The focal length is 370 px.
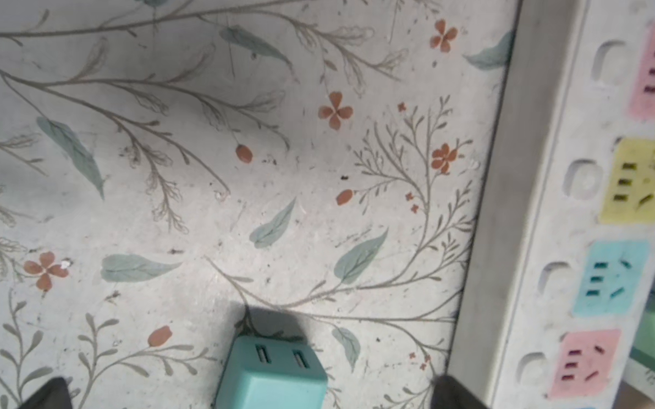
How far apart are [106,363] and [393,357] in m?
0.14

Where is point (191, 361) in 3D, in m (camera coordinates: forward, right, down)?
(0.165, -0.064, 0.068)

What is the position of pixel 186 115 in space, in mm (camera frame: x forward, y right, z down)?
(136, -55, -33)

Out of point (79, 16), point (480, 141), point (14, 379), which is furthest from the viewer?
point (480, 141)

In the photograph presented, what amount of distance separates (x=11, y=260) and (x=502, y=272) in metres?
0.21

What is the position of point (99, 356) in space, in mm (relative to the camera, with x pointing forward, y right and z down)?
(147, -99, 62)

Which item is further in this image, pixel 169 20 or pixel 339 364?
pixel 339 364

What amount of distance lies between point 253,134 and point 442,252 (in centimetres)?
11.1

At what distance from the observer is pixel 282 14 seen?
140mm

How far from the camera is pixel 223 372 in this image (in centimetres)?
17.3

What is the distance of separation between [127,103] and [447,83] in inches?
5.34

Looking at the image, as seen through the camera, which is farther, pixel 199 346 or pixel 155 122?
pixel 199 346

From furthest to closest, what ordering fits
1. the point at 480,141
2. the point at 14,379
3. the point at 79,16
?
the point at 480,141 → the point at 14,379 → the point at 79,16

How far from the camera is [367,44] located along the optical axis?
157mm

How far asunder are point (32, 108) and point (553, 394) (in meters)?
0.26

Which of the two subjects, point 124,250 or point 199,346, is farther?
point 199,346

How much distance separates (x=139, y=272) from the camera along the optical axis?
0.14 meters

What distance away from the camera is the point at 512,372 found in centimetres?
19.4

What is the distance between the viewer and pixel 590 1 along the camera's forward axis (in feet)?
0.50

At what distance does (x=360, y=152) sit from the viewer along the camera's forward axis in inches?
6.66

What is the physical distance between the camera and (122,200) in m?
0.13

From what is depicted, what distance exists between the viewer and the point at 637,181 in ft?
0.62

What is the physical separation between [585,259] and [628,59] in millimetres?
78
